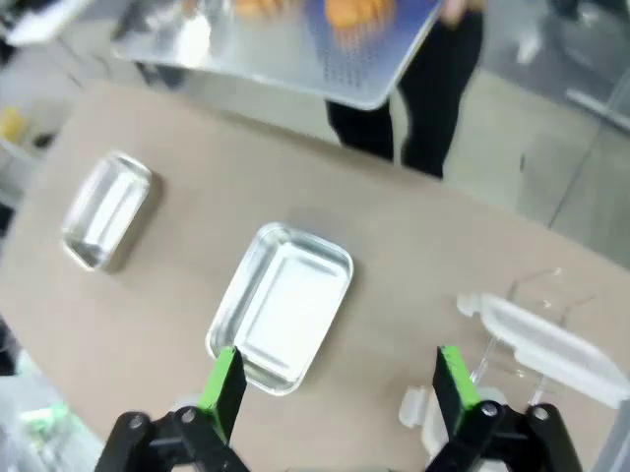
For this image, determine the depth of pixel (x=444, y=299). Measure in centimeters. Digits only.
41.4

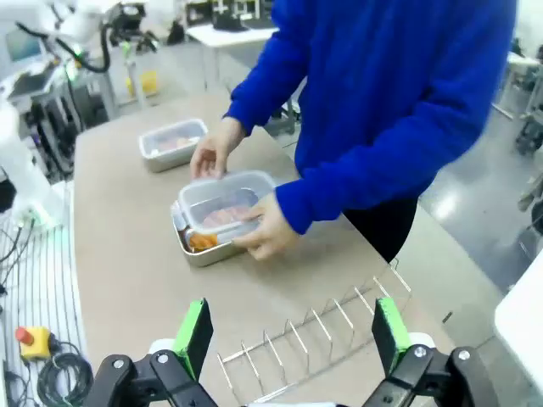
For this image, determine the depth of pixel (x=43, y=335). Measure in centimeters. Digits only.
54.8

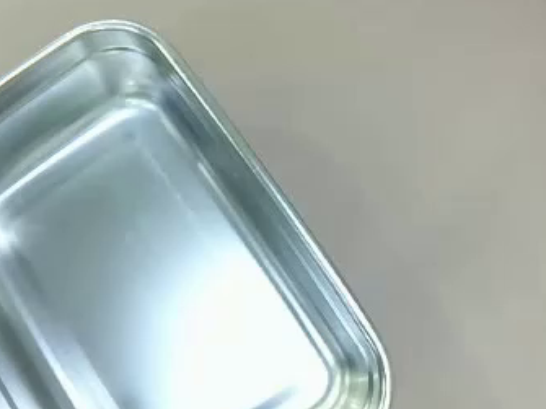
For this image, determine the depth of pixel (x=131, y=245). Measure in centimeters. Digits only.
25.2

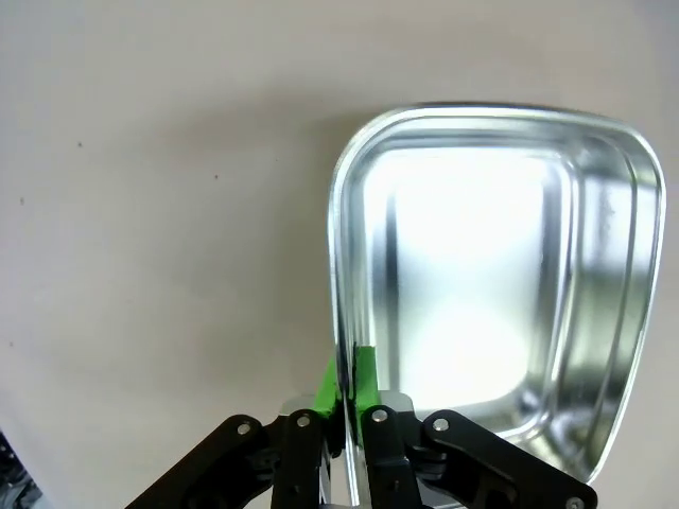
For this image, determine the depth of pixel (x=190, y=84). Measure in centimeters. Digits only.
14.8

